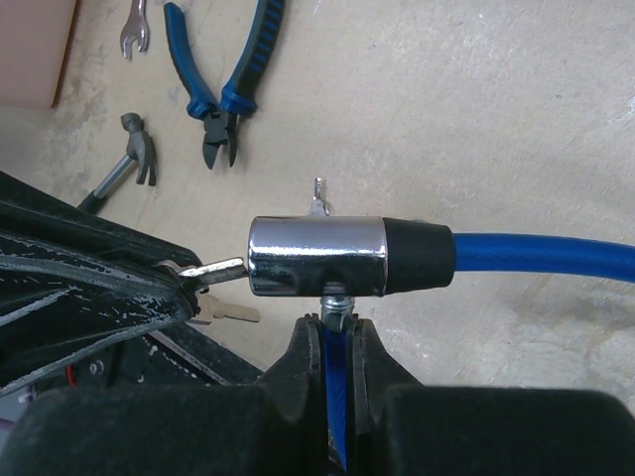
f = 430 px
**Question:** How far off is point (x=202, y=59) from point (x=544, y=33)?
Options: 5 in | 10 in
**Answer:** 10 in

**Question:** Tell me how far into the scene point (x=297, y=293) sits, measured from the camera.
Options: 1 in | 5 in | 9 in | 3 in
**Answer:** 5 in

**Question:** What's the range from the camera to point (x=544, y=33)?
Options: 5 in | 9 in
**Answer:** 9 in

